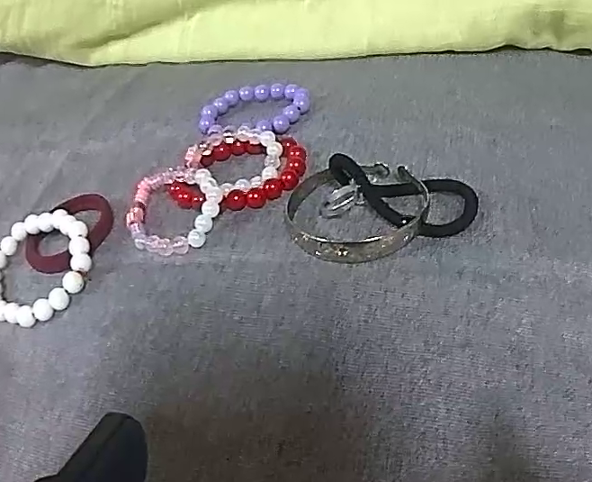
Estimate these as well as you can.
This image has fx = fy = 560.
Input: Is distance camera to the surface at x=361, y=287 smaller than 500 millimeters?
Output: Yes.
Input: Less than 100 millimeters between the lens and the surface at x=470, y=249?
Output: No.
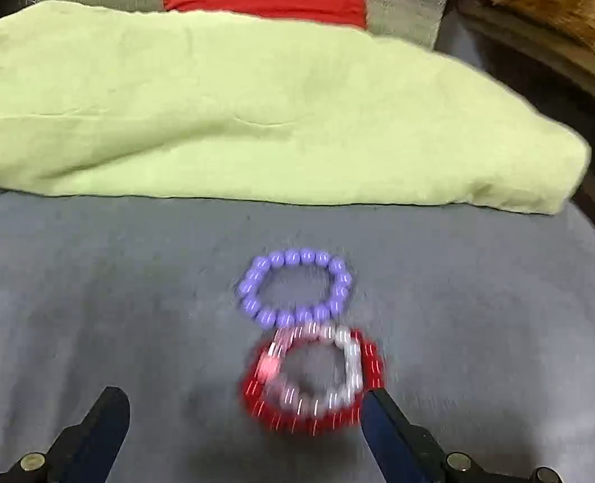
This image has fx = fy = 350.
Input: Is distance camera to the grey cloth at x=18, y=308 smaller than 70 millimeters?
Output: No.
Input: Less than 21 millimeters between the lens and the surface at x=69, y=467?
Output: No.
